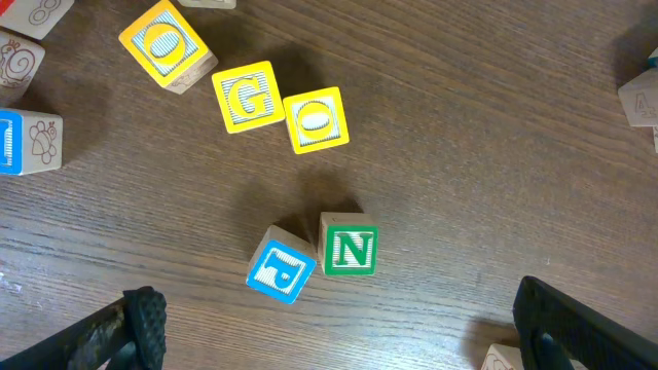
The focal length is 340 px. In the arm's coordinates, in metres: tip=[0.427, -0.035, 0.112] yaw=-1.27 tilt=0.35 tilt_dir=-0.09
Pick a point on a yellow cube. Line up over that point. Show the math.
Yellow cube: at (316, 121)
Where the gripper would land: (301, 213)
Offset right in the picture ≈ 0.006 m
Offset up in the picture ≈ 0.057 m
Picture right, in the arm's axes = (cos(yaw), sin(yaw)) = (cos(-1.27), sin(-1.27)) = (0.296, -0.955)
Picture up, in the arm's axes = (-sin(yaw), cos(yaw)) = (0.955, 0.296)
Move = offset right · picture right + offset up · picture up = 0.006 · (0.296, -0.955) + 0.057 · (0.955, 0.296) = (0.056, 0.011) m
Goal = tip + move = (0.427, -0.035) + (0.056, 0.011) = (0.483, -0.024) m
Length of the move = √(0.056² + 0.011²) = 0.057 m
Lined up to begin with (within 0.02 m)? 0.057 ≥ 0.02, so no
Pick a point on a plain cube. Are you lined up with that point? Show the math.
Plain cube: at (31, 128)
Where the gripper would land: (301, 213)
Offset right in the picture ≈ -0.134 m
Offset up in the picture ≈ 0.051 m
Picture right, in the arm's axes = (cos(yaw), sin(yaw)) = (cos(-1.27), sin(-1.27)) = (0.296, -0.955)
Picture up, in the arm's axes = (-sin(yaw), cos(yaw)) = (0.955, 0.296)
Move = offset right · picture right + offset up · picture up = -0.134 · (0.296, -0.955) + 0.051 · (0.955, 0.296) = (0.009, 0.143) m
Goal = tip + move = (0.427, -0.035) + (0.009, 0.143) = (0.436, 0.108) m
Length of the move = √(0.009² + 0.143²) = 0.143 m
Lined up (within 0.02 m)? 0.143 ≥ 0.02, so no
